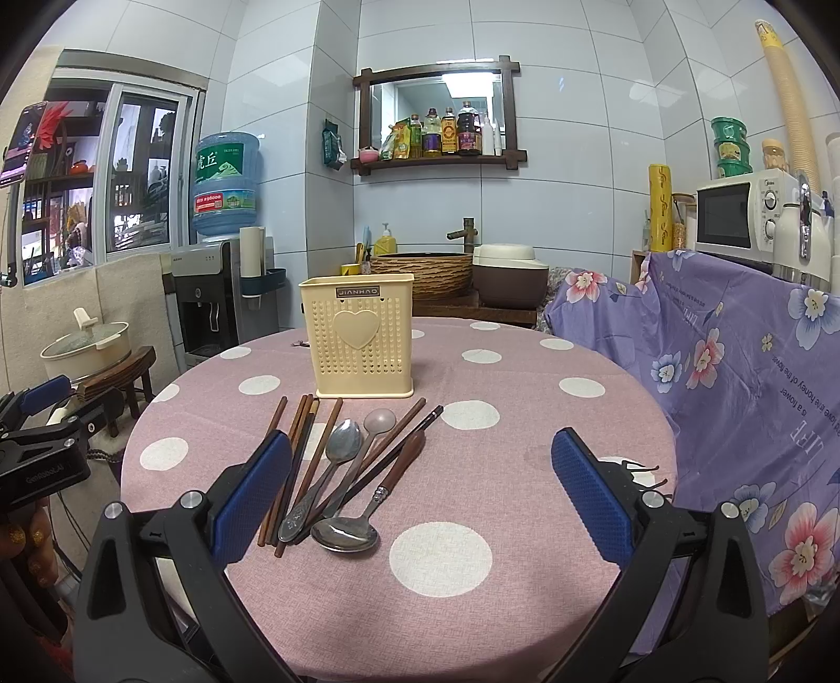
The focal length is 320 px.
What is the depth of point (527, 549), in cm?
18.7
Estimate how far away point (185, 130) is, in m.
0.859
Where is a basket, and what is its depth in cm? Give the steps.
Position in the image: (357, 316)
Opposite edges: (308, 337), (411, 335)
Apparent span = sqrt((411 - 308)^2 + (337 - 335)^2) = 103 px
Physical span: about 13.1 cm
Distance from the camera = focal length * physical span / apparent span = 320 * 13.1 / 103 = 40.7 cm
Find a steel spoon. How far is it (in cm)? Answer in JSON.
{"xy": [345, 440], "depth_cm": 30.3}
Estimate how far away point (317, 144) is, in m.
1.044
